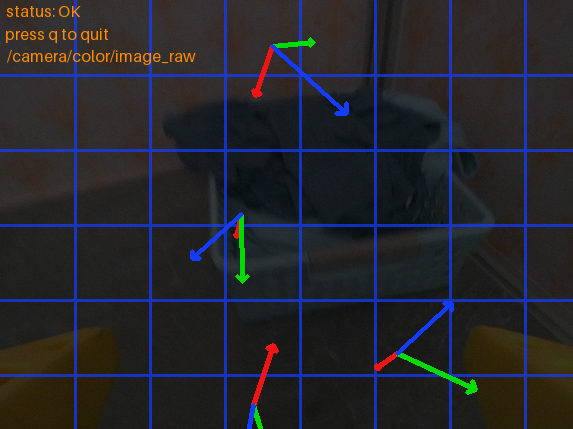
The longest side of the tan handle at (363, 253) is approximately 80 mm.
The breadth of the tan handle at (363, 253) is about 17 mm.
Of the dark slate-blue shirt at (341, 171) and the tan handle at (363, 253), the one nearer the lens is the tan handle.
